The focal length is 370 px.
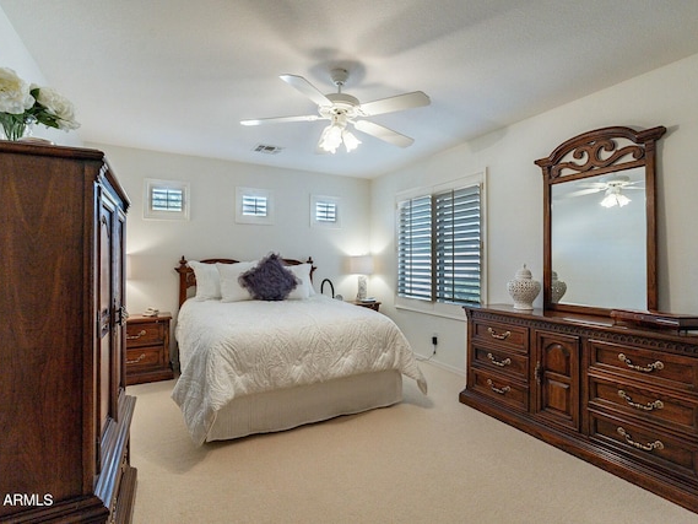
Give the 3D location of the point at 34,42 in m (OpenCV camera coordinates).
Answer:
(-1.91, -1.34, 2.27)

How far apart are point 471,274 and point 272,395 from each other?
2.44m

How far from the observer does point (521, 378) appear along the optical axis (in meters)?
2.84

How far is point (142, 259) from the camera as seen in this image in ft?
14.6

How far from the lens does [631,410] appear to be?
7.14 feet

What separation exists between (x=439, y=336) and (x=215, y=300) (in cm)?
271

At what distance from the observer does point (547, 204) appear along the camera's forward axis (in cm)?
315

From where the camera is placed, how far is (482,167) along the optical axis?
12.7 ft

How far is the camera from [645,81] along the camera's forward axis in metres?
2.54

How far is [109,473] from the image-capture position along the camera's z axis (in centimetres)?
116

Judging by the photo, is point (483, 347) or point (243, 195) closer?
point (483, 347)

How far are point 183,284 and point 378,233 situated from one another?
285cm

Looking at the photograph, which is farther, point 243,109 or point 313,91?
point 243,109

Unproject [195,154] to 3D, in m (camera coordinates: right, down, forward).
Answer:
(-1.92, -1.35, 4.63)

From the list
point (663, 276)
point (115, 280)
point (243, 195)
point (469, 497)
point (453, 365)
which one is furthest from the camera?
point (243, 195)

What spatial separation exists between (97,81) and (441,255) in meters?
3.65

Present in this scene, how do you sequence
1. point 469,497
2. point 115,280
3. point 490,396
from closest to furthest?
point 115,280 → point 469,497 → point 490,396

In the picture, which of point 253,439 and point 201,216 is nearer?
point 253,439

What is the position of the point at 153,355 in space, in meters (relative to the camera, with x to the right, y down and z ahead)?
(-2.10, 1.00, 3.99)

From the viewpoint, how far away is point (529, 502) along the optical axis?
1.95 meters

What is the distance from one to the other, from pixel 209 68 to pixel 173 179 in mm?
2440

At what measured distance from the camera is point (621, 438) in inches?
87.1

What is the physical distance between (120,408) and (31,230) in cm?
93
